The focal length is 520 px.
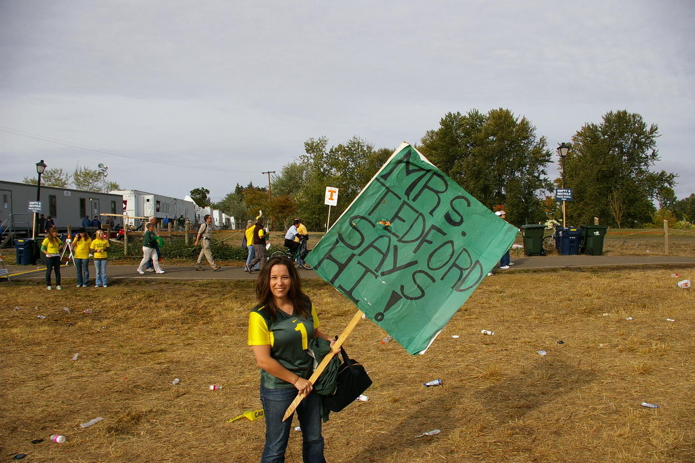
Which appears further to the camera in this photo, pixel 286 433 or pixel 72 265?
pixel 72 265

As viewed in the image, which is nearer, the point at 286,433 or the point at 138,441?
the point at 286,433

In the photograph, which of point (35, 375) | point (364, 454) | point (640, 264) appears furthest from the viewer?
point (640, 264)

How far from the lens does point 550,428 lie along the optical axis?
14.0ft

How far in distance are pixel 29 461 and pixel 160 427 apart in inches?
40.7

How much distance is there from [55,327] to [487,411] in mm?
7568

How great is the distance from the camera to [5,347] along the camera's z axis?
7.58 m

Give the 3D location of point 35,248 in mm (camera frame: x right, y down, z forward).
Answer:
(-11329, 627, 18812)

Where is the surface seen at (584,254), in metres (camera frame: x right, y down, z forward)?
(9.02, 0.89, 19.69)

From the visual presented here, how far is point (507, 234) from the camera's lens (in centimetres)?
339

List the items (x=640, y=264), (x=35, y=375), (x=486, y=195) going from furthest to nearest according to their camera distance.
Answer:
(x=486, y=195) → (x=640, y=264) → (x=35, y=375)

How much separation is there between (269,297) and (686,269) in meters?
15.2

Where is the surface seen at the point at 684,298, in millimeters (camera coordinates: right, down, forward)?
(6256, 1240, 9617)

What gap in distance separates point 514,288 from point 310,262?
9.22 metres

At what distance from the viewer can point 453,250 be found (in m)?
3.42

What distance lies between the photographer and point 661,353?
241 inches

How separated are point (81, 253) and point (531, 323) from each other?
34.5ft

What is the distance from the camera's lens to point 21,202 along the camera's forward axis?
29438 mm

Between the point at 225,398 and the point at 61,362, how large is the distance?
2875mm

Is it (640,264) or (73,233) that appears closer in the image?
(640,264)

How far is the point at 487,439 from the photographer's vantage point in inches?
164

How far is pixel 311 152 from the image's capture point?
182ft

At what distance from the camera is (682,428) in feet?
13.4
